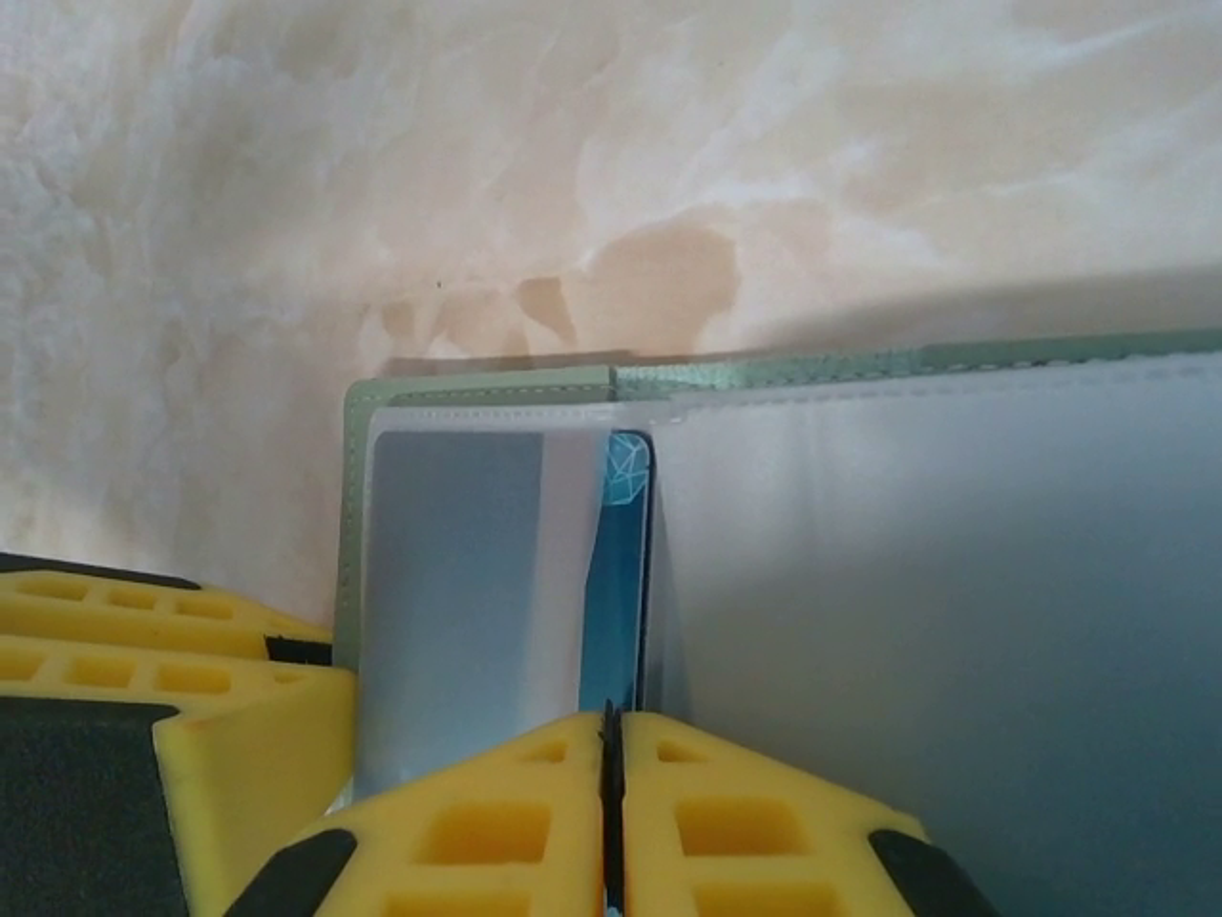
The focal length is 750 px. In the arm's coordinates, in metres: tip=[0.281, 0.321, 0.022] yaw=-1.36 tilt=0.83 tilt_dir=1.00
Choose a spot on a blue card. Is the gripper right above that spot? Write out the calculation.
Blue card: pixel (625, 575)
Spot straight below the gripper: (649, 738)
Gap right in the picture ≈ -0.004 m
Gap up in the picture ≈ 0.021 m
Picture right, in the arm's axes = (cos(yaw), sin(yaw)) = (cos(-1.36), sin(-1.36)) = (0.209, -0.978)
Picture up, in the arm's axes = (-sin(yaw), cos(yaw)) = (0.978, 0.209)
Move = gap right × picture right + gap up × picture up = -0.004 × (0.209, -0.978) + 0.021 × (0.978, 0.209) = (0.020, 0.008) m
New position = tip + move = (0.281, 0.321) + (0.020, 0.008) = (0.301, 0.329) m
Distance to move = √(0.020² + 0.008²) = 0.022 m
Lined up (within 0.02 m)? 0.022 ≥ 0.02, so no
